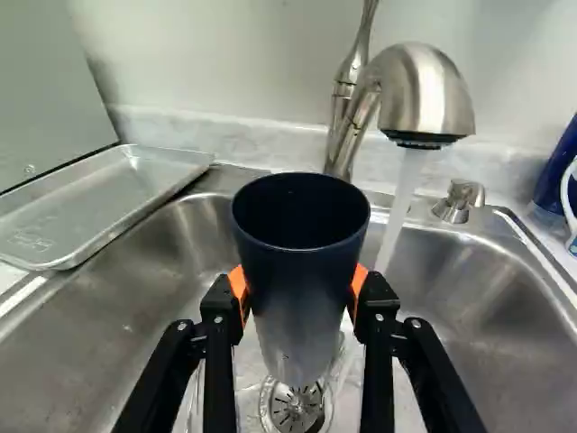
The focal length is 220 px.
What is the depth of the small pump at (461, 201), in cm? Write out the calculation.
Actual span ≈ 7.0 cm
Endpoints: (447, 222), (475, 182)
Span in pixels = √((475 − 447)² + (222 − 182)²) = 49 px
Depth = focal length × actual span ÷ span in pixels = 220 × 7.0 ÷ 49 = 31.4 cm
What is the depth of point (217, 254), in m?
0.432
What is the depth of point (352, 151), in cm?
29.4
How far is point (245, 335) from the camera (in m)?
0.397
